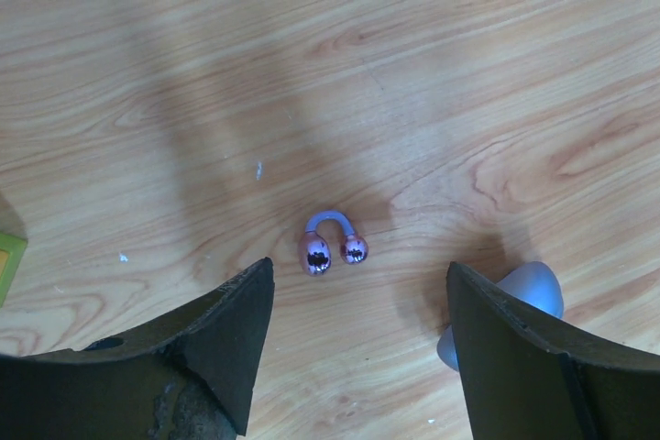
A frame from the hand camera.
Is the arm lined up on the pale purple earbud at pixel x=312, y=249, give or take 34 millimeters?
Yes.

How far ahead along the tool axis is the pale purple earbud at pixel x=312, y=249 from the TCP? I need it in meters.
Roughly 0.01 meters.

